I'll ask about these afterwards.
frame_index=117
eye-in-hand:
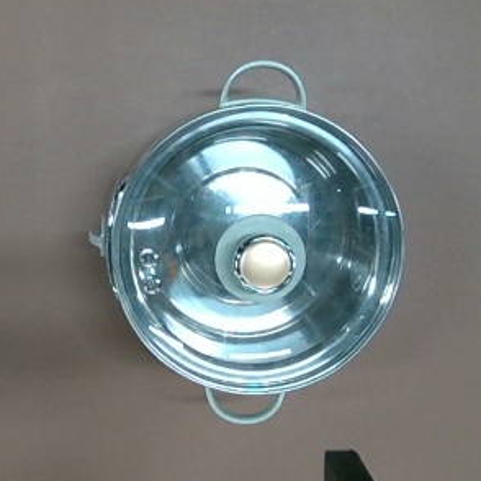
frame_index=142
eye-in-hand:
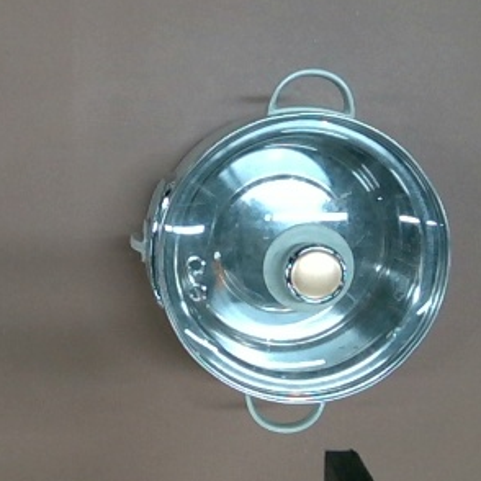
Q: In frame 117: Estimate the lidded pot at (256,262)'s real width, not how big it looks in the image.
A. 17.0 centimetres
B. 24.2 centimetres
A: B
